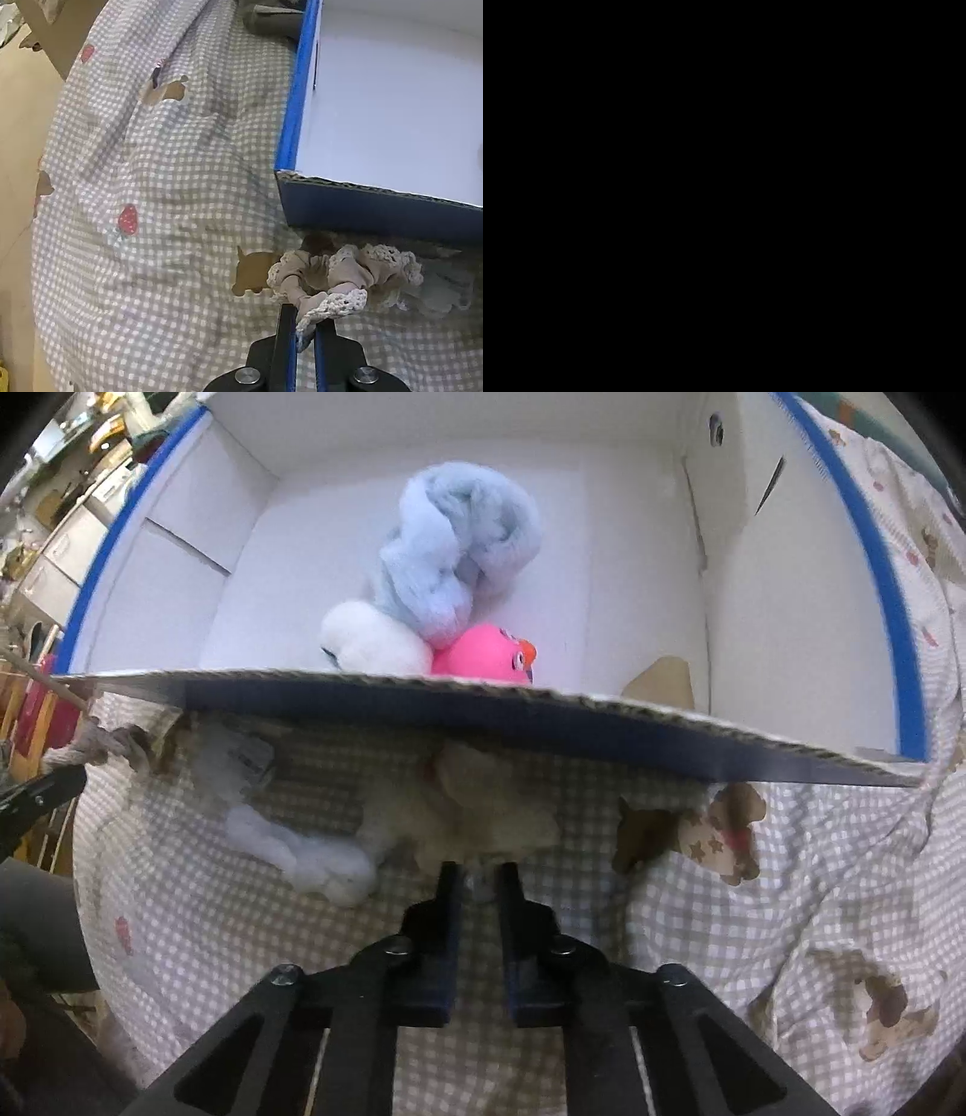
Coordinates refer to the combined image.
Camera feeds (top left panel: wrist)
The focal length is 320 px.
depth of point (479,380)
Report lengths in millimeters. about 129 mm
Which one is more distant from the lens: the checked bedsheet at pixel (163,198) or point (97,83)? point (97,83)
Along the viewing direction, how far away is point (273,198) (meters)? about 0.223 m
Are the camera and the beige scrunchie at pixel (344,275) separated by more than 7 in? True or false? false
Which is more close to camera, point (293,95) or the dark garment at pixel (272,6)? point (293,95)
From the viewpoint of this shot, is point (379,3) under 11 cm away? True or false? false
